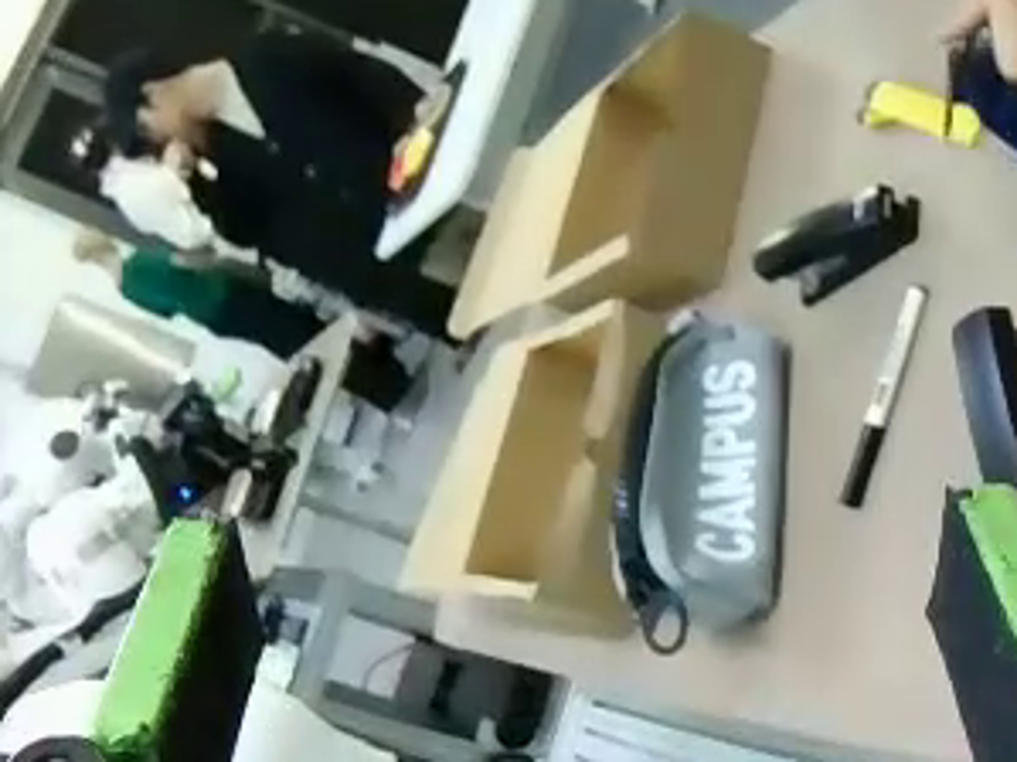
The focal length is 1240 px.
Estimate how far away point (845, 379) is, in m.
0.713
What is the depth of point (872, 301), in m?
0.716
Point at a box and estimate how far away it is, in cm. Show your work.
Position in the image: (620, 209)
Edge pixels: (581, 308), (690, 14)
Size in the image = √((690 − 581)² + (308 − 14)²) = 314 px
True size ≈ 25.4 cm
Depth = focal length × true size / size in the image = 1240 × 25.4 / 314 = 100.3 cm
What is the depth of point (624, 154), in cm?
100.4
